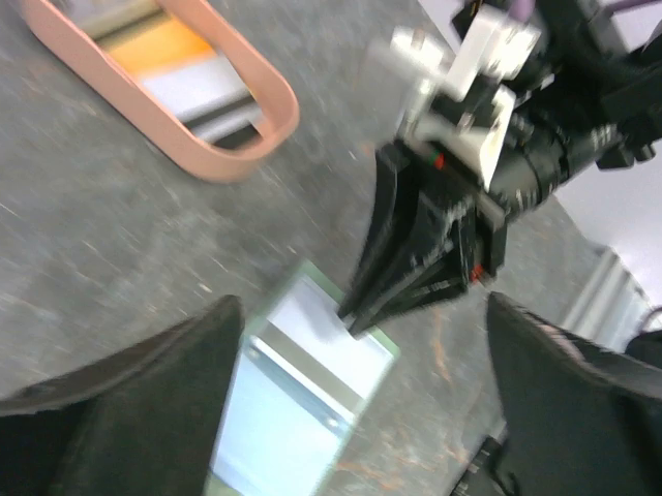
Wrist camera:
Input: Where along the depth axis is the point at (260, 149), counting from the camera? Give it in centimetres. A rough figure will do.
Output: 32 centimeters
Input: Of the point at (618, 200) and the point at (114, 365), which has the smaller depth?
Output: The point at (114, 365)
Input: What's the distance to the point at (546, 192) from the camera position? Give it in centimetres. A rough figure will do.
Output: 25 centimeters
